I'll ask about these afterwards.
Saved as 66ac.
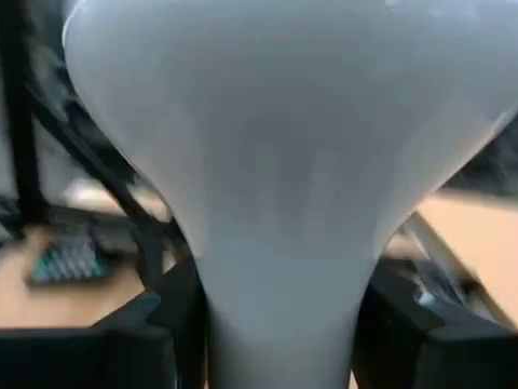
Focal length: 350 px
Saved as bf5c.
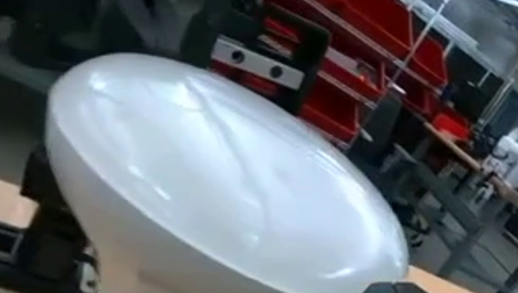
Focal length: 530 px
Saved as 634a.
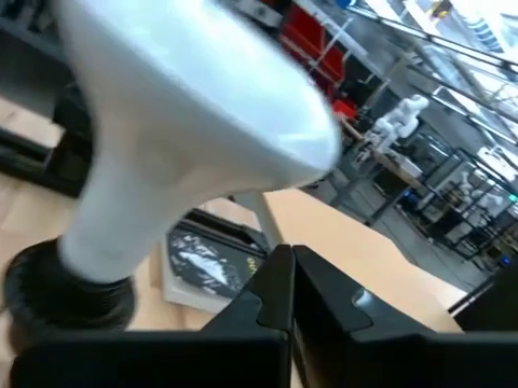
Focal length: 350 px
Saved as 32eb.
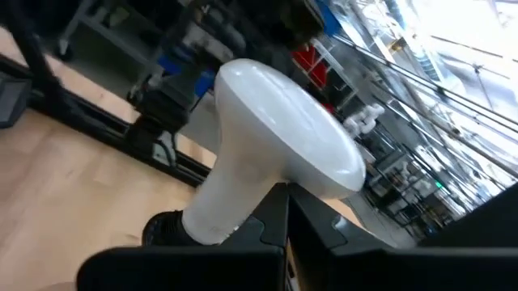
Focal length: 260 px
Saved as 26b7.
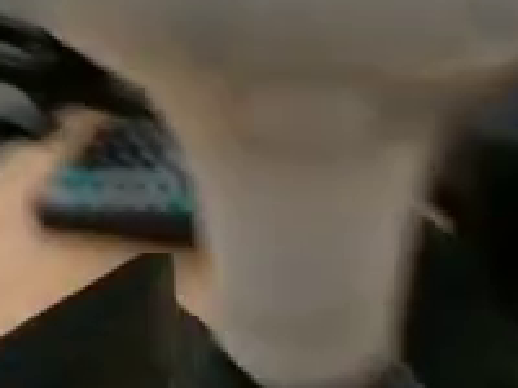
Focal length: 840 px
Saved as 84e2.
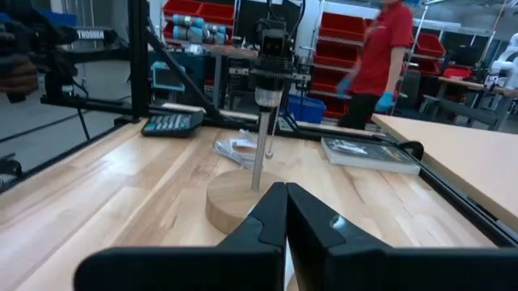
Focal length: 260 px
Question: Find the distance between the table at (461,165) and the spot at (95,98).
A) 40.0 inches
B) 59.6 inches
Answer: A)

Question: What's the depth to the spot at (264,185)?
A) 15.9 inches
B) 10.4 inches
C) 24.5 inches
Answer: A)

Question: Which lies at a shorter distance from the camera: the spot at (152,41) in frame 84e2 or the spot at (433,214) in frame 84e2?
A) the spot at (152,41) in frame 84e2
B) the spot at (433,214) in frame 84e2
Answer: B)

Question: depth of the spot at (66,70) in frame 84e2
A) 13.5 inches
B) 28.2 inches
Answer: B)

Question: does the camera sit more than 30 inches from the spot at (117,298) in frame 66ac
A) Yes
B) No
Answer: B)

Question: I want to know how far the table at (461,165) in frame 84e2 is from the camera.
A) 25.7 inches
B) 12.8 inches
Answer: A)

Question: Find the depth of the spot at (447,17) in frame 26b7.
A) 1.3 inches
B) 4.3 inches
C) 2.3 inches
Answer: B)

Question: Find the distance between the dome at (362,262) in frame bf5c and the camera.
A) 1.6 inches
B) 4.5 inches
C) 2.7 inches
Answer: B)

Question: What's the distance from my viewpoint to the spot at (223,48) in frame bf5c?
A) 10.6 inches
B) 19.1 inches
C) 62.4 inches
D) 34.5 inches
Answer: A)

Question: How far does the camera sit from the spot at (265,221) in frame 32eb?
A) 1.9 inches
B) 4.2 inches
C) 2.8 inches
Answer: C)

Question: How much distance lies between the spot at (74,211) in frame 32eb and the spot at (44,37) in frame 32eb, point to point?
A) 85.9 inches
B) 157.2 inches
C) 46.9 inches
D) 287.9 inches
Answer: A)

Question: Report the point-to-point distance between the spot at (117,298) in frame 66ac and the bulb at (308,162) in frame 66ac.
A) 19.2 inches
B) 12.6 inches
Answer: A)

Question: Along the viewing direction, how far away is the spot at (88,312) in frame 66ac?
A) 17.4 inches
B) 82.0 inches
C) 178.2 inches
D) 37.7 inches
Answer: A)

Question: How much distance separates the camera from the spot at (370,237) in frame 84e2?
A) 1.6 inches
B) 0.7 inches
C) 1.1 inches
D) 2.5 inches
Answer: D)

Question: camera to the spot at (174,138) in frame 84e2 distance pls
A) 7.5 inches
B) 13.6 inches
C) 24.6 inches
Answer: C)

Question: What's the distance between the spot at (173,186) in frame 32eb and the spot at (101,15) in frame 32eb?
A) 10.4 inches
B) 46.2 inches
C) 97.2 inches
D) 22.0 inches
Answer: C)

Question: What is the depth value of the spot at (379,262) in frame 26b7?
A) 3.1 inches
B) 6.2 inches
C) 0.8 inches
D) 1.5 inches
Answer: B)

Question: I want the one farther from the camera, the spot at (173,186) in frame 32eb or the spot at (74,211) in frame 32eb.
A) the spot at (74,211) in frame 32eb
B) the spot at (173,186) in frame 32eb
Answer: B)

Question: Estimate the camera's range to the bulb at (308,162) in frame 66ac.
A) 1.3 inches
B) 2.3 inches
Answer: B)

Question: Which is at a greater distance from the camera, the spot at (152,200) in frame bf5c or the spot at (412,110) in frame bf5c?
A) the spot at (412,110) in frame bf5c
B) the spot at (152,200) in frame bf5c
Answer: A)

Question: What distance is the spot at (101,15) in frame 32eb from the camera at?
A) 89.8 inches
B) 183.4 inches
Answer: A)

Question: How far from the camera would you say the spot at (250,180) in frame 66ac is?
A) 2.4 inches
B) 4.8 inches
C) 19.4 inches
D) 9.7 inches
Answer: A)

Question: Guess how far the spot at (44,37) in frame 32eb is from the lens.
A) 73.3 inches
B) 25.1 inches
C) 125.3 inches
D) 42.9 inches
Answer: A)

